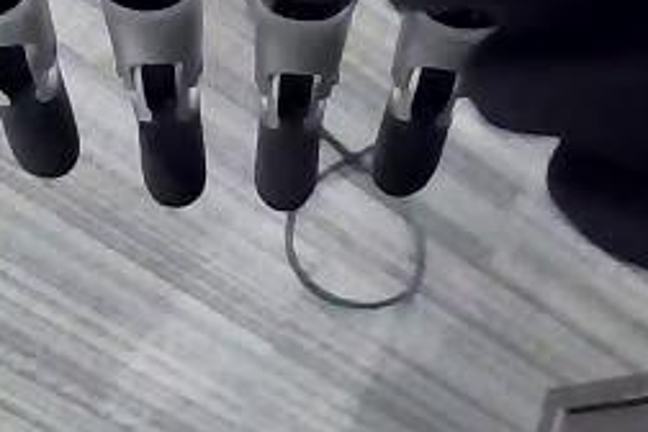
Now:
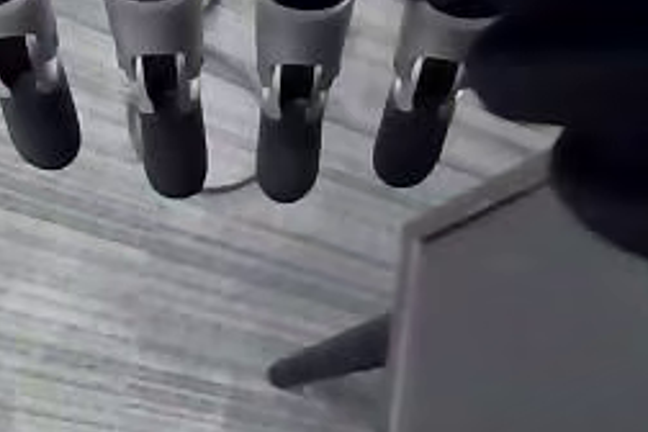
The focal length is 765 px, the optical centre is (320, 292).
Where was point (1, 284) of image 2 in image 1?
[132, 342]
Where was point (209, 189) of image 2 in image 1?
[340, 300]
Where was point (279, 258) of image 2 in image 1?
[395, 384]
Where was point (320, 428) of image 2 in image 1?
out of view
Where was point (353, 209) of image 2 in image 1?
[478, 355]
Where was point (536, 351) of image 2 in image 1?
out of view
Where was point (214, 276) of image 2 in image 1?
[328, 382]
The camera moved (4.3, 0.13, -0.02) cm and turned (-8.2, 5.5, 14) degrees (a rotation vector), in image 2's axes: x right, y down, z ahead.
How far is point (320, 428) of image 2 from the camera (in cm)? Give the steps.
Same point in image 1: out of view, so can't triangulate
Depth ≈ 68.8 cm
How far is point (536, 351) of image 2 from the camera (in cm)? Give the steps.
Same point in image 1: out of view, so can't triangulate
Depth ≈ 32.0 cm
